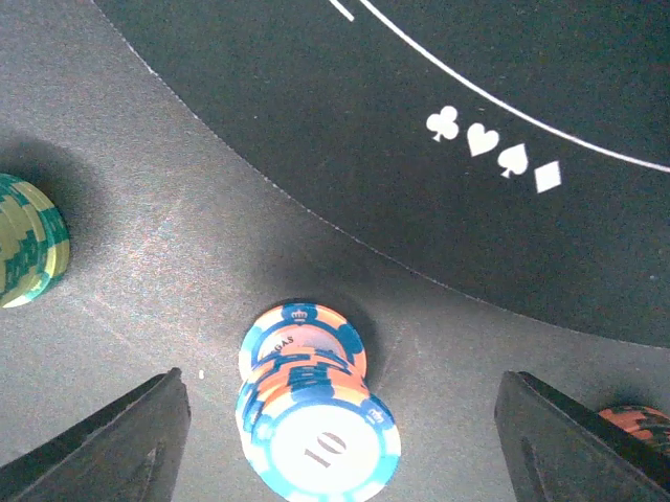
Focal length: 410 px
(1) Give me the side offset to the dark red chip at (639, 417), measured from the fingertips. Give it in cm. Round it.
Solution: Right: 9 cm.
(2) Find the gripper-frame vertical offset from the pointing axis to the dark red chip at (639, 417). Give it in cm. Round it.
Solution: Down: 3 cm.
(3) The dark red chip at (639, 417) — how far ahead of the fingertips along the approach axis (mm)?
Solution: About 21 mm.
